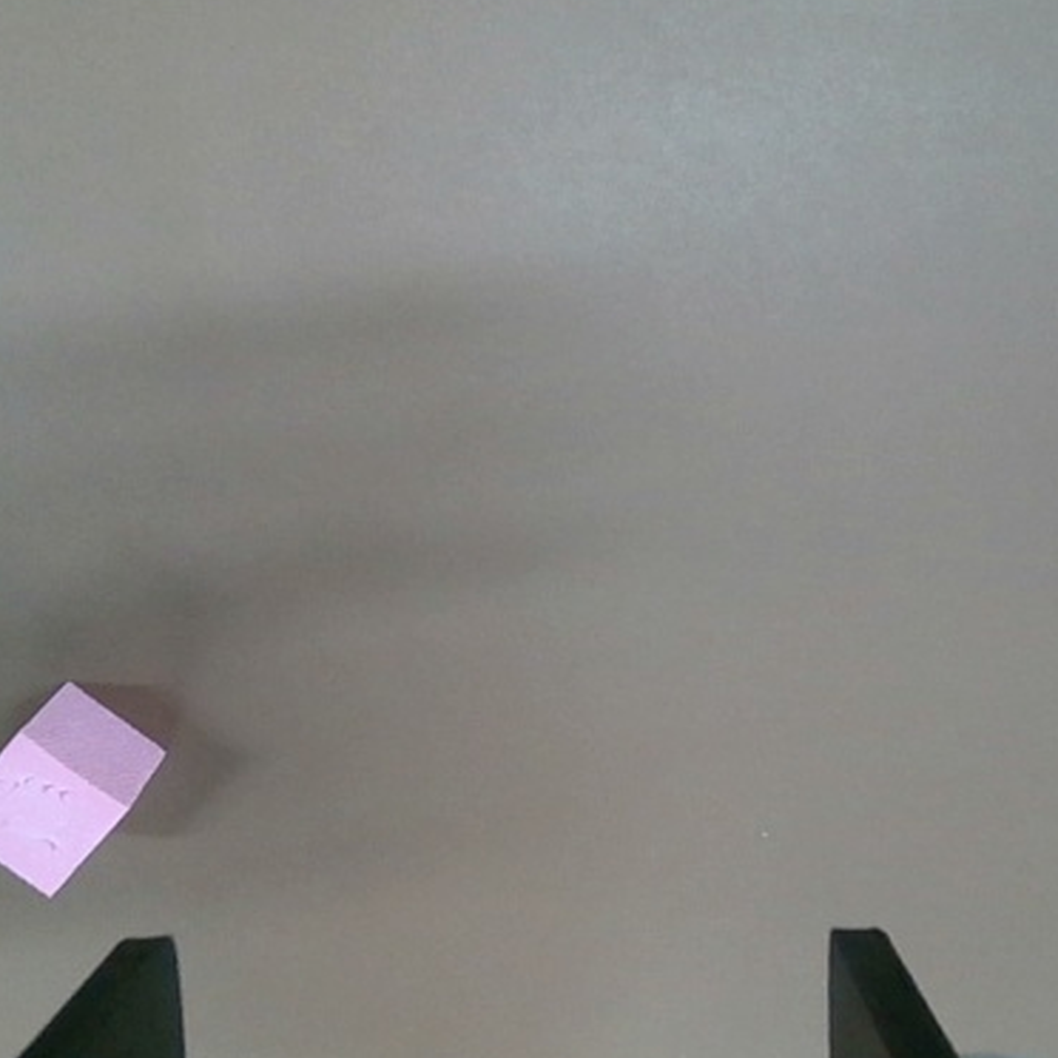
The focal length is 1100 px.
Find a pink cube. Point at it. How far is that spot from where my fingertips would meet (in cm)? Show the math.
Where the fingertips would meet: at (506, 951), depth ≈ 16.4 cm
Pink cube: at (75, 766), depth ≈ 50.1 cm
Ahead = object depth − fingertip depth = 50.1 − 16.4 = 33.7 cm
Right of the fingertips ≈ -21.9 cm
Down from the fingertips ≈ 3.9 cm
Total distance = √(ahead² + right² + down²) = √(33.7² + (-21.9)² + 3.9²) = 40.4 cm
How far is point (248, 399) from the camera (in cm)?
51.4
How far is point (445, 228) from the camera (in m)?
0.497
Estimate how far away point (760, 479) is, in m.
0.538
